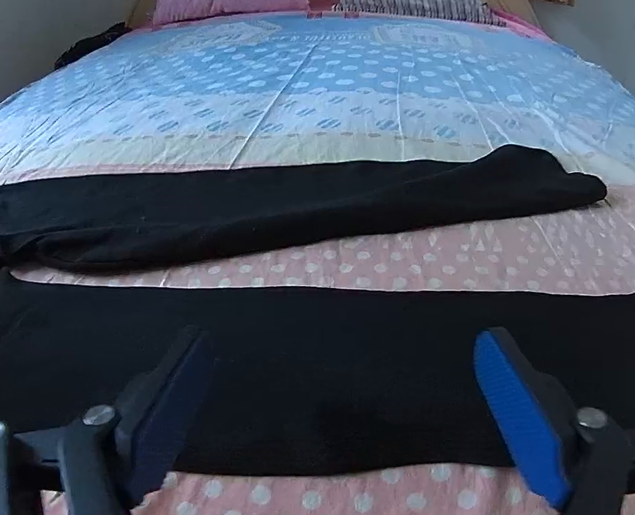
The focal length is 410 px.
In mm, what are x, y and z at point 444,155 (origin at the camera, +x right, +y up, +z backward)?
(142, 114, -434)

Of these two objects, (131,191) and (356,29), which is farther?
(356,29)

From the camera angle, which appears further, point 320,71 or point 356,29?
point 356,29

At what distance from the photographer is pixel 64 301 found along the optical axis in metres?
0.275

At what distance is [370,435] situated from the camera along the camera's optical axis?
0.621 feet

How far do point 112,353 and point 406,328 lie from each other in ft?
0.613

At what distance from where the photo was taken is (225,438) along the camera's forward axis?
7.63 inches

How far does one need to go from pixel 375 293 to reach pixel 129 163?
349mm

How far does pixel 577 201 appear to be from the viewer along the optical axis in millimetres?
346

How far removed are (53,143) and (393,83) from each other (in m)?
0.564

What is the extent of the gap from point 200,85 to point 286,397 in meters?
0.618

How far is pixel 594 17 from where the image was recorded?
1.381 meters

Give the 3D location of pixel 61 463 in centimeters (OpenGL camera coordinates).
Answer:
(-4.9, -4.0, -5.9)

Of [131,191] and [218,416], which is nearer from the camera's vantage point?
[218,416]

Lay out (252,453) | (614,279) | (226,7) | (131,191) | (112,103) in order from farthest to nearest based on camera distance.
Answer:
(226,7) → (112,103) → (131,191) → (614,279) → (252,453)

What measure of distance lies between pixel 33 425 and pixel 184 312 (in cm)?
13.3

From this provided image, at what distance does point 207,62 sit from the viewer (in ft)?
2.558

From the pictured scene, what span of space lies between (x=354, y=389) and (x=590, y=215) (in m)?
0.298

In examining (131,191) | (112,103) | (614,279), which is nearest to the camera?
(614,279)

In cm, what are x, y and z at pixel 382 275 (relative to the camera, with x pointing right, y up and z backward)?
(4.5, -1.3, -28.3)

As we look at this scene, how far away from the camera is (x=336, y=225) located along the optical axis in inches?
12.74

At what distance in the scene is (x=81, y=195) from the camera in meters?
0.396

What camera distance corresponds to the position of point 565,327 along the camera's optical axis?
0.228 metres
